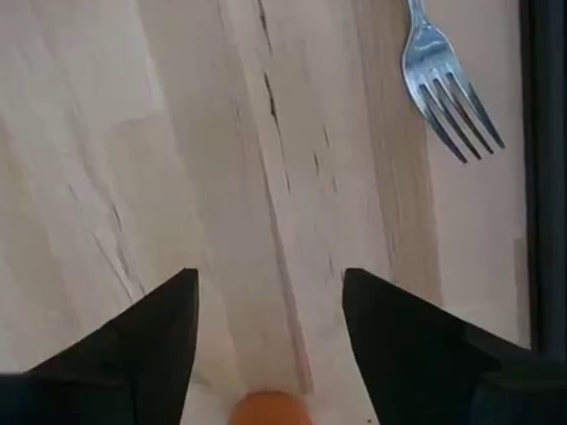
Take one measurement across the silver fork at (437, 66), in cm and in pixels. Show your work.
True size ≈ 2.8 cm
Edges: (407, 83), (457, 57)
Apparent size = √((457 − 407)² + (83 − 57)²) = 56 px
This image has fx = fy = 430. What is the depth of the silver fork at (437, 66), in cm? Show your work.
Depth = focal length × true size / apparent size = 430 × 2.8 / 56 = 21.5 cm
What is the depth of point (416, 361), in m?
0.072
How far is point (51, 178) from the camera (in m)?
0.236
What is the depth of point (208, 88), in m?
0.222
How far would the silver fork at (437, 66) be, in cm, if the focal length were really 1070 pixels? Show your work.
Depth = focal length × true size / apparent size = 1070 × 2.8 / 56 = 53.5 cm
